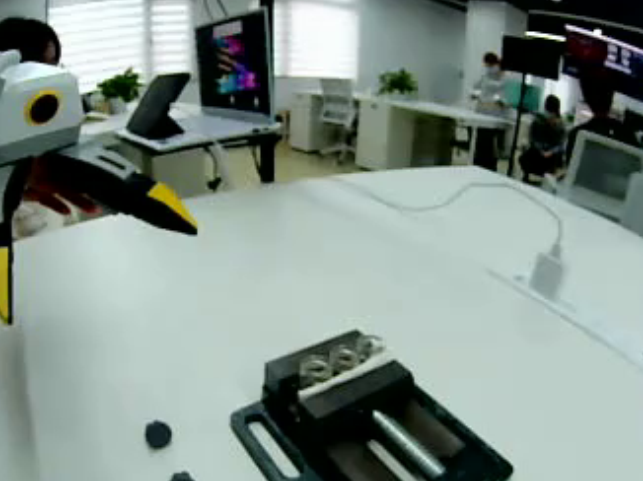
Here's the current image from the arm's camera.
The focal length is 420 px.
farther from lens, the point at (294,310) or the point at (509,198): the point at (509,198)
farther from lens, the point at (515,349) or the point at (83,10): the point at (83,10)
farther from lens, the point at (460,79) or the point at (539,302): the point at (460,79)
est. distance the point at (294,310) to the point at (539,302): 29.5 cm
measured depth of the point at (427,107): 335.3 cm
